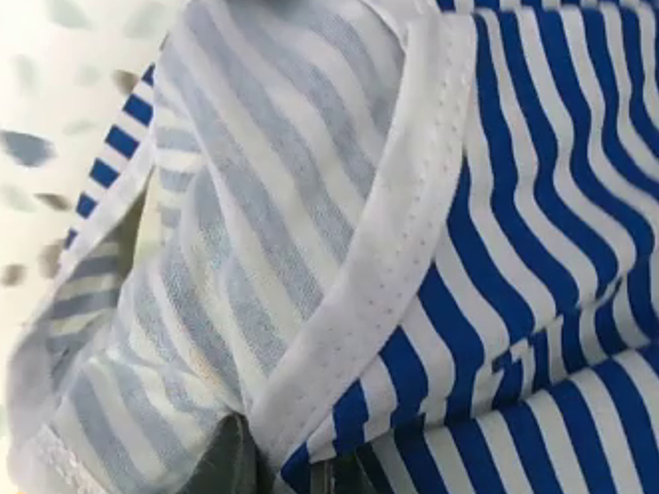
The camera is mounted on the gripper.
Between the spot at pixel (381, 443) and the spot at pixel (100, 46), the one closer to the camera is the spot at pixel (381, 443).
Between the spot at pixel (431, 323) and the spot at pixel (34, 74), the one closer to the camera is the spot at pixel (431, 323).
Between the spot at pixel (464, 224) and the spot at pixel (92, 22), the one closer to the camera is the spot at pixel (464, 224).
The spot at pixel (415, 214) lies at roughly 127 millimeters from the camera.
